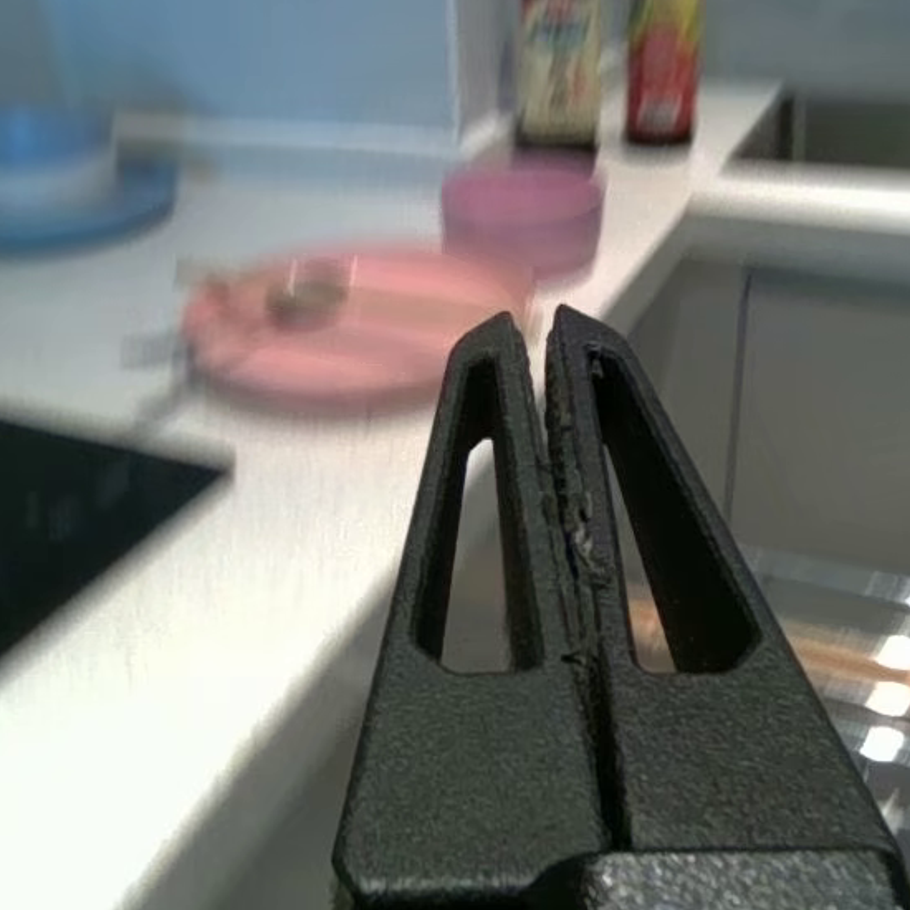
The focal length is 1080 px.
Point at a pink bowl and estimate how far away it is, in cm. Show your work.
Pixel: (503, 225)
Edge pixels: (444, 221), (601, 221)
Size in the image = 601 − 444 = 157 px
True size ≈ 10.1 cm
Distance = focal length × true size ÷ size in the image = 1080 × 10.1 ÷ 157 = 69.5 cm
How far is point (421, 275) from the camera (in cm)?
69.1
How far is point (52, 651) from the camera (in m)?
0.396
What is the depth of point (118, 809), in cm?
33.4
